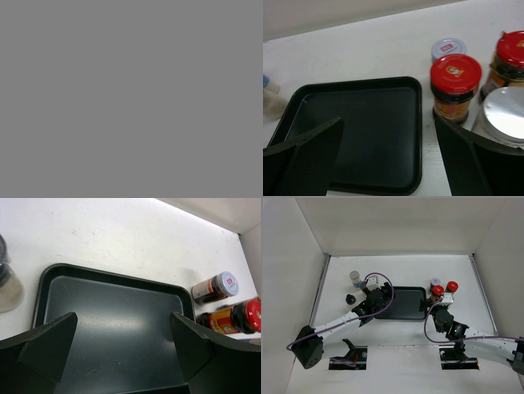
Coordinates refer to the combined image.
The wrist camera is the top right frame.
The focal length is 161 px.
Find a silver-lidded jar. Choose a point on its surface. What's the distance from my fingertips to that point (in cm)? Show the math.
Where the fingertips would meet: pixel (388, 120), depth ≈ 14.9 cm
Silver-lidded jar: pixel (501, 116), depth ≈ 15.4 cm
Forward = object depth − fingertip depth = 15.4 − 14.9 = 0.5 cm
Right of the fingertips ≈ 10.9 cm
Down from the fingertips ≈ -0.3 cm
Distance = √(forward² + right² + down²) = √(0.5² + 10.9² + (-0.3)²) = 10.9 cm
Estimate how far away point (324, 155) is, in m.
0.109
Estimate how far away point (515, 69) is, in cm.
20.6
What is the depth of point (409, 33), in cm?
48.7
